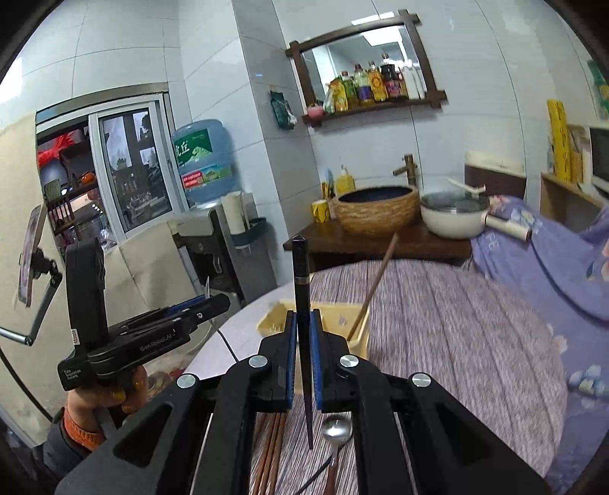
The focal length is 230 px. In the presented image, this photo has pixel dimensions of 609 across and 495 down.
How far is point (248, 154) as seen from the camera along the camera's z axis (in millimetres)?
1001

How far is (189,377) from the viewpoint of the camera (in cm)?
6.7

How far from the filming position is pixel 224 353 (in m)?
0.48

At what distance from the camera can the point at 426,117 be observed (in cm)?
86.0

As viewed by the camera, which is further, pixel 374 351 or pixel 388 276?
pixel 388 276

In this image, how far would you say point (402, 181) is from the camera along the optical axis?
3.540 ft

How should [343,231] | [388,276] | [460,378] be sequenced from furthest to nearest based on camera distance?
1. [343,231]
2. [388,276]
3. [460,378]

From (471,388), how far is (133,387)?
0.43m

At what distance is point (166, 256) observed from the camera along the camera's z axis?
3.437ft

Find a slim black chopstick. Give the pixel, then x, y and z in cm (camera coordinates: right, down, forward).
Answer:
[300, 304], at (-0.2, 2.3, 11.1)

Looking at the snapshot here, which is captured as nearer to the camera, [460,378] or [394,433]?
[394,433]

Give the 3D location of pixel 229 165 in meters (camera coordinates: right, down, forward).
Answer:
(-0.354, -0.430, 1.011)

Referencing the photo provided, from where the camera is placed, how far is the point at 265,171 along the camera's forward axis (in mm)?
999

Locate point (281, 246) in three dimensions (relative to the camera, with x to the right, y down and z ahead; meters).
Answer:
(-0.116, -0.050, 1.162)

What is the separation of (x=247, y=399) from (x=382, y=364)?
0.37m

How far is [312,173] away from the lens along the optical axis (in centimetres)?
125.0

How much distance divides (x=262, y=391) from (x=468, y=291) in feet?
1.84

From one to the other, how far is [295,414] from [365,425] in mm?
330
